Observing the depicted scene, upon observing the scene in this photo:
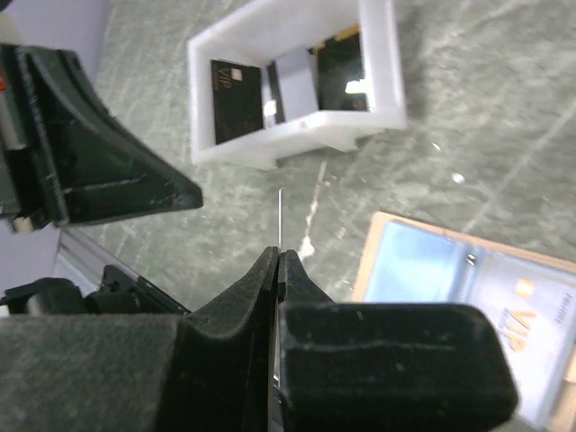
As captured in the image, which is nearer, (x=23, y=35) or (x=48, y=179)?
(x=48, y=179)

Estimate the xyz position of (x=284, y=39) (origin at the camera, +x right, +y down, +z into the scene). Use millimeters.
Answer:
(-9, -158, 319)

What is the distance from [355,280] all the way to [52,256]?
2.061 feet

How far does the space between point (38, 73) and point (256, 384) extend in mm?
203

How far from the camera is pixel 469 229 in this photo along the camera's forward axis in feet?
0.832

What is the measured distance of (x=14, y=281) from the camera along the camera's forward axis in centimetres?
62.8

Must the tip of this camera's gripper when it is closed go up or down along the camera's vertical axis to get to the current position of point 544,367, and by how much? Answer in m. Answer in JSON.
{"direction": "down", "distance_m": 0.082}

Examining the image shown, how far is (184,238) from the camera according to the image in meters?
0.448

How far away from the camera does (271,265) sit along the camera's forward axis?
0.391ft

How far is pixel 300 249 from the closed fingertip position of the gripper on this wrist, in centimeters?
19.2

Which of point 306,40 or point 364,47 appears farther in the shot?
point 306,40

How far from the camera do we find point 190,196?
0.775 ft

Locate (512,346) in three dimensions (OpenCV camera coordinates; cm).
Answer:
(14.5, 8.9, 23.4)

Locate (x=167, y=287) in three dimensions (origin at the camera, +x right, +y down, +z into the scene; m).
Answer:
(-0.167, 0.097, 0.464)

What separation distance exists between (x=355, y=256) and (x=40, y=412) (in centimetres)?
28.8

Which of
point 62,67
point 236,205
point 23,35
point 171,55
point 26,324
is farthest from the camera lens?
point 23,35

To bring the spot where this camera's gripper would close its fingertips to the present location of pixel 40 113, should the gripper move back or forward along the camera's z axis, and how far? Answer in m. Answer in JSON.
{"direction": "forward", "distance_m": 0.037}

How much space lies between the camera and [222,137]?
332mm

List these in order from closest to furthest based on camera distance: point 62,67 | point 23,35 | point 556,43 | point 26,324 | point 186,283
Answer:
point 26,324
point 62,67
point 556,43
point 186,283
point 23,35

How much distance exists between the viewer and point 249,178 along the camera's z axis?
384 mm

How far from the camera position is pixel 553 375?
221 millimetres

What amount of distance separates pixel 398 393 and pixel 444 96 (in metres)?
0.281

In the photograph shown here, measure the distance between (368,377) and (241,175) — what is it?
372 mm

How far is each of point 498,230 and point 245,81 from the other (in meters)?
0.262

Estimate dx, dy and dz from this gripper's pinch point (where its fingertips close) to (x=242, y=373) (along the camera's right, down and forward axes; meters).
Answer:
(-0.005, 0.007, -0.098)

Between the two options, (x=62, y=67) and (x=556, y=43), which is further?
(x=556, y=43)

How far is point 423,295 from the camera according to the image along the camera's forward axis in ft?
0.886
